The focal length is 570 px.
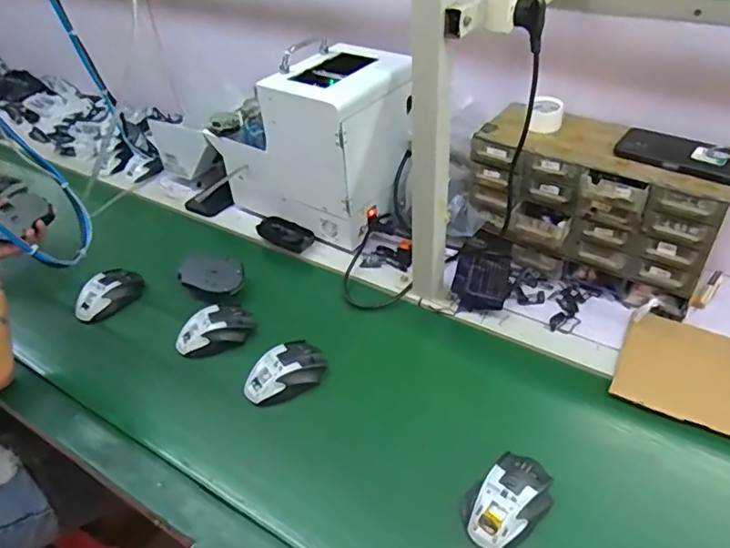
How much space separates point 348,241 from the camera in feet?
3.273

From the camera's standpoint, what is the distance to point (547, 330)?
835mm

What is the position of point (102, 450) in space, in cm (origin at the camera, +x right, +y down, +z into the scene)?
(-33.9, 22.7, 73.7)

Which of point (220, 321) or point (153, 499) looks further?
point (220, 321)

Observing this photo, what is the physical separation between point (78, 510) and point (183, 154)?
0.688 metres

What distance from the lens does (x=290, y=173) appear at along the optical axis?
0.989 m

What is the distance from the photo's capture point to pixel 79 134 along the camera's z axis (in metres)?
1.424

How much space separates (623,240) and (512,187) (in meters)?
0.170

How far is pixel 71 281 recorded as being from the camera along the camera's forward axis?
111.6cm

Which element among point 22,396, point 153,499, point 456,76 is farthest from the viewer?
point 456,76

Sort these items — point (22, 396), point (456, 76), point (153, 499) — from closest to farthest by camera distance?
point (153, 499) → point (22, 396) → point (456, 76)

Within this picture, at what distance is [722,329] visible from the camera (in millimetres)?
817

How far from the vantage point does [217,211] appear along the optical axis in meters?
1.136

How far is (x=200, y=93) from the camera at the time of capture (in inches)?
55.78

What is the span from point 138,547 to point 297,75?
1211 millimetres

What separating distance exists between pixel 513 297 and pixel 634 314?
17.3cm

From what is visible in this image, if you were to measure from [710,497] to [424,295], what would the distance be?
17.48 inches

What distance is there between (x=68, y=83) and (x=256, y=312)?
115.6cm

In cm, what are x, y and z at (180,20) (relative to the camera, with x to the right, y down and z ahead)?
(-41.4, -57.0, 128.3)

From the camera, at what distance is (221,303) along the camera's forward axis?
0.900 metres

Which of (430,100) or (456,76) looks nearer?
(430,100)

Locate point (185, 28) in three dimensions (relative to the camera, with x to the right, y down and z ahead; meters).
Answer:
(-0.408, -0.557, 1.296)
